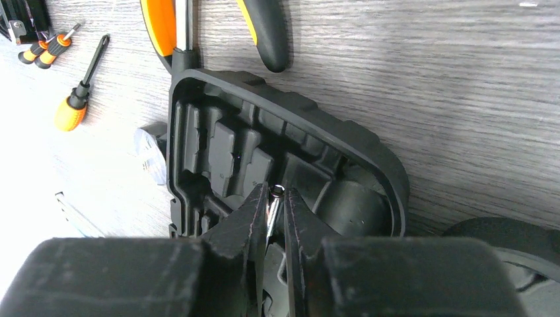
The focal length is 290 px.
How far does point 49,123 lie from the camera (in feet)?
1.51

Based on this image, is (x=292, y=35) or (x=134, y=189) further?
(x=134, y=189)

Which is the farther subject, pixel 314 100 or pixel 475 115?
pixel 314 100

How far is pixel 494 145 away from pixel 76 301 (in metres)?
0.13

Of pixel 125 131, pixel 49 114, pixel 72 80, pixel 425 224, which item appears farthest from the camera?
pixel 49 114

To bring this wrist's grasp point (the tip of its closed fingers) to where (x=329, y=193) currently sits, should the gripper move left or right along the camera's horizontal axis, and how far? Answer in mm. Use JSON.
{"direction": "right", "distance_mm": 25}

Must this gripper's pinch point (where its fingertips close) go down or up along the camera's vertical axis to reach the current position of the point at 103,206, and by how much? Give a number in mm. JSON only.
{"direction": "down", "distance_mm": 59}

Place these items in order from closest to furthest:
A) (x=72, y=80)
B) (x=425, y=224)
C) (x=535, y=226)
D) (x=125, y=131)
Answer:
(x=535, y=226), (x=425, y=224), (x=125, y=131), (x=72, y=80)

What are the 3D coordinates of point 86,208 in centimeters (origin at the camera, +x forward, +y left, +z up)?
(53.5, 36.9, -9.3)

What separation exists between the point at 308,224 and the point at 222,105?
10.4 cm

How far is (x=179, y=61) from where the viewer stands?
176 mm

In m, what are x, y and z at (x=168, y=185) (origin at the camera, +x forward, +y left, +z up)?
(0.209, 0.084, -0.019)

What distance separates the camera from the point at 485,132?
0.11m

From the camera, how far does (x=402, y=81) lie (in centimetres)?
11.7

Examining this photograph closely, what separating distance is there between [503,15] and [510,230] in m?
0.07

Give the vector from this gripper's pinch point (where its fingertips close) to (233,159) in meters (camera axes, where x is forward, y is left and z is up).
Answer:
(0.012, 0.024, 0.017)

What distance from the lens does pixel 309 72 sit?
0.14m

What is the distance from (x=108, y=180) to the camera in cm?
39.4

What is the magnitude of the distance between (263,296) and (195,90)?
148 mm

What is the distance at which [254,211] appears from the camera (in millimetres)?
103

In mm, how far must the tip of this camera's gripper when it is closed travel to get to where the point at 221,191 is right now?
47

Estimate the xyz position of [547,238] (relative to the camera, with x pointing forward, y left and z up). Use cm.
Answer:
(9.5, -8.9, -2.7)

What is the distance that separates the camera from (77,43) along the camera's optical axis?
28.5 centimetres

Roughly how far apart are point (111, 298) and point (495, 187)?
0.428 feet

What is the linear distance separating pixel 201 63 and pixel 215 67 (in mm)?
13

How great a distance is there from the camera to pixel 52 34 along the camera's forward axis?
12.34 inches

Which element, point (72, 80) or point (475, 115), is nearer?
point (475, 115)
